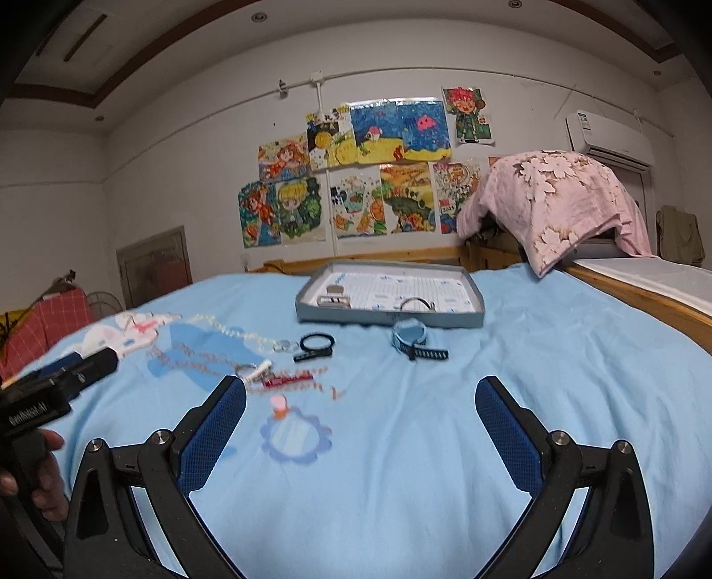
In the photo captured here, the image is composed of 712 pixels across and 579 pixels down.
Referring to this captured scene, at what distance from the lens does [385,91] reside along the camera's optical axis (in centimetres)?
117.2

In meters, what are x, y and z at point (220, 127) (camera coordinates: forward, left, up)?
(1.317, 0.871, 1.100)

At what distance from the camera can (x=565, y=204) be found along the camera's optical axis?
511mm

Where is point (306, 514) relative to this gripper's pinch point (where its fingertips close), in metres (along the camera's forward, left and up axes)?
(0.010, 0.035, -0.105)

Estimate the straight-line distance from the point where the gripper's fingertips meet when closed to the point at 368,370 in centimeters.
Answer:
22.6

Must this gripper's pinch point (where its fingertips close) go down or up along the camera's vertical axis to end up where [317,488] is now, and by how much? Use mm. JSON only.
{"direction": "down", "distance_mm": 97}

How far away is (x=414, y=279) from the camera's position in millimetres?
678

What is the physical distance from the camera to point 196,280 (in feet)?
5.27

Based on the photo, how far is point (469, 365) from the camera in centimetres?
31.0

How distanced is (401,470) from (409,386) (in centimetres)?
13.1

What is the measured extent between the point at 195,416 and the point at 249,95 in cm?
186.2

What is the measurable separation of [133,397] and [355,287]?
0.49 meters

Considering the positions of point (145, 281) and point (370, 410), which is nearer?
point (370, 410)

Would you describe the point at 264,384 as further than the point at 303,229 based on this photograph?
No

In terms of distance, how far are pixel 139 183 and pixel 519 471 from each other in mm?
2451

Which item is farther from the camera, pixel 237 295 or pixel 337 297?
pixel 237 295

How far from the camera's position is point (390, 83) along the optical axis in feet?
3.79

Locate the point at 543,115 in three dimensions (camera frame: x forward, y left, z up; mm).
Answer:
(1058, -1095, 1096)

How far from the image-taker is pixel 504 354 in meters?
0.30

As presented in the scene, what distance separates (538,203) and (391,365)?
0.55m

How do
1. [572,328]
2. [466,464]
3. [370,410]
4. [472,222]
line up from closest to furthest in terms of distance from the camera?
[466,464] < [370,410] < [572,328] < [472,222]

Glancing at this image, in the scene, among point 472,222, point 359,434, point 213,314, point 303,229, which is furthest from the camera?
point 303,229

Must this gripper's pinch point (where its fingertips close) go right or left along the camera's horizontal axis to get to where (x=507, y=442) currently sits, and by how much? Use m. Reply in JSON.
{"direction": "right", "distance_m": 0.049}

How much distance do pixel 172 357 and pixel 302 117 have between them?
143.8 cm

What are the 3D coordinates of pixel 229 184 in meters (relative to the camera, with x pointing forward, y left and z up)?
(1.411, 0.772, 0.701)

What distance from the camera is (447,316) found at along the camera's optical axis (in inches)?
17.63

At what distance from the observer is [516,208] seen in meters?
0.63
